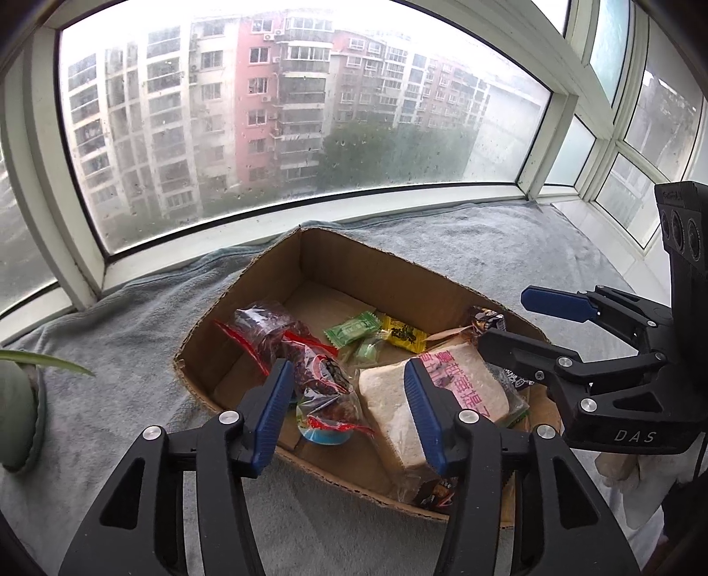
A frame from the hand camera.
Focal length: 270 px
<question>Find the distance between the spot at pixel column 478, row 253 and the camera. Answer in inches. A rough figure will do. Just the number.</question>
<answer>14</answer>
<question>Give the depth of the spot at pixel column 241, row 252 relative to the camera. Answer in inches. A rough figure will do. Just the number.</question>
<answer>11</answer>
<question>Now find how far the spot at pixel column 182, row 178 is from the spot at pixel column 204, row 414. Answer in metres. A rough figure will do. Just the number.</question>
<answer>0.23</answer>
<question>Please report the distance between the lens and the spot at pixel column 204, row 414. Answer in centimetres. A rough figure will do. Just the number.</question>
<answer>17</answer>
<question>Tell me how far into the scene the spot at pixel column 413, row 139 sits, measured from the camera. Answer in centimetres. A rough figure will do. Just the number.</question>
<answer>34</answer>
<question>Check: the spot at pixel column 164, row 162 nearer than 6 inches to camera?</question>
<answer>no</answer>
